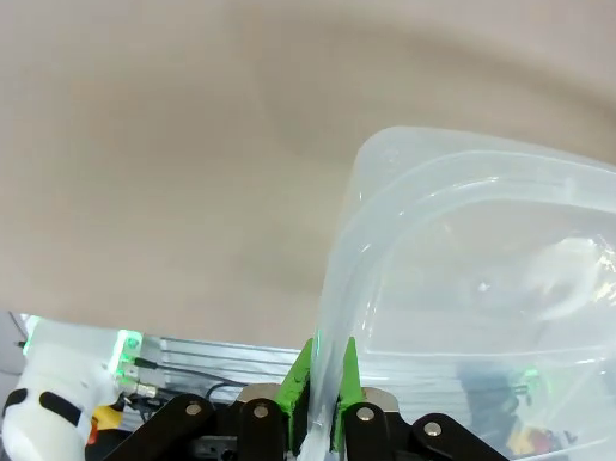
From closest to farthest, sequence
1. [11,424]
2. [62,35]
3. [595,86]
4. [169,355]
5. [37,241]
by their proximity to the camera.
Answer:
1. [62,35]
2. [595,86]
3. [37,241]
4. [11,424]
5. [169,355]

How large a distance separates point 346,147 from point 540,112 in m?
0.154

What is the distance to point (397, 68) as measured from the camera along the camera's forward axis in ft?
0.910

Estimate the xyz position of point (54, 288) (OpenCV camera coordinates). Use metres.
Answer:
(-0.251, 0.054, 0.376)

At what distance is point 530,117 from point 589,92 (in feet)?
0.193

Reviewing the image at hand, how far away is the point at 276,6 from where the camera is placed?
25.2 cm

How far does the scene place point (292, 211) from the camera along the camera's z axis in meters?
0.339

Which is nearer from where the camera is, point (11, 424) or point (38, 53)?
point (38, 53)

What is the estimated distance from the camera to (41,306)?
389mm

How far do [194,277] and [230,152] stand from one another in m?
0.125

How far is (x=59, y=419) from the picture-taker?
417 mm

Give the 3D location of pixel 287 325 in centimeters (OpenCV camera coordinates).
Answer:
(-1.9, 9.1, 40.9)

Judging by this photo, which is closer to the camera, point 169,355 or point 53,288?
point 53,288

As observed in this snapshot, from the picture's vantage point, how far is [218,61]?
270mm

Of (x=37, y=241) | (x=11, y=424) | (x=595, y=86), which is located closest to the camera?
(x=595, y=86)

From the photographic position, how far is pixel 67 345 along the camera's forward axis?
496 mm

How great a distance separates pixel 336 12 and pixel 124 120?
16.5 cm

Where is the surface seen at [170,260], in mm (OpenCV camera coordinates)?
(-119, 25, 361)

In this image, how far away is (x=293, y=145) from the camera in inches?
12.10

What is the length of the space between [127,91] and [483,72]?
0.822ft

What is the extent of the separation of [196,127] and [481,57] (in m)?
0.206

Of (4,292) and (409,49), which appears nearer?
(409,49)

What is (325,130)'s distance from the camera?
0.989 feet
